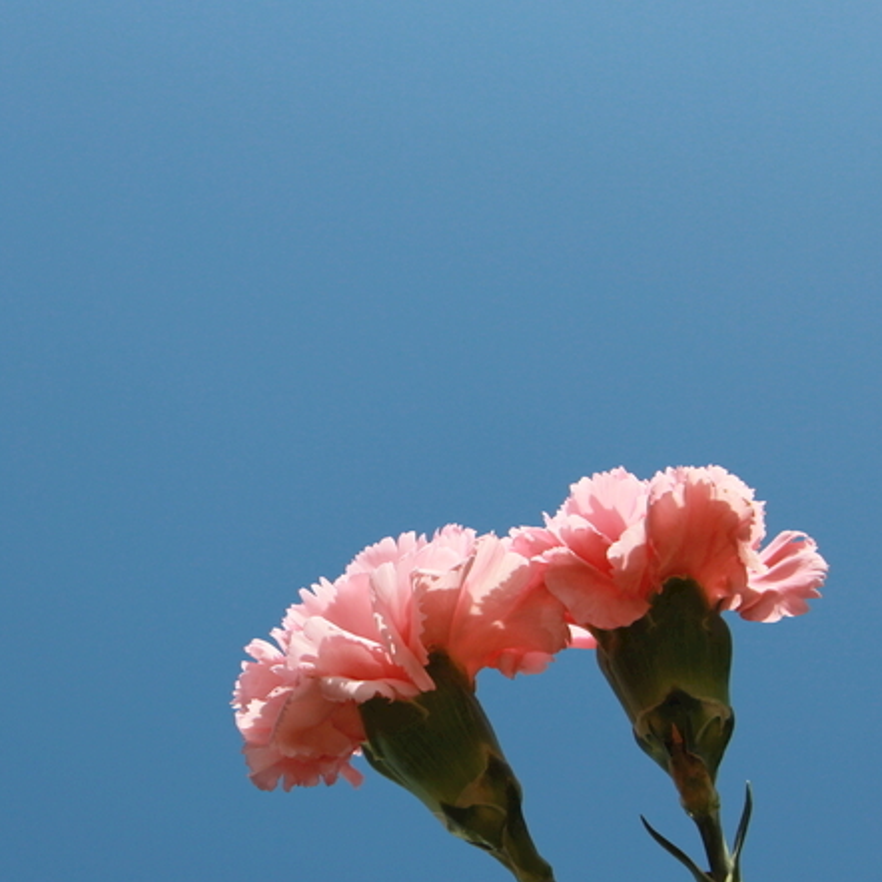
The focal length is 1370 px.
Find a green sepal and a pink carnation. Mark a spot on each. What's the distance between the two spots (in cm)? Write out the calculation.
Green sepal: pixel (677, 687), depth: about 25.3 cm
Pink carnation: pixel (386, 645), depth: about 25.1 cm
Offset across the image: about 5.4 cm
Depth offset = 25.3 - 25.1 = 0.2 cm
Straight-line distance = sqrt(offset across the image^2 + depth offset^2) = sqrt(5.4^2 + 0.2^2) = 5.4 cm
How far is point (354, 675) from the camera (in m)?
0.253
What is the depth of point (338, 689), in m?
0.249
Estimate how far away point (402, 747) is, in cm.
25.5
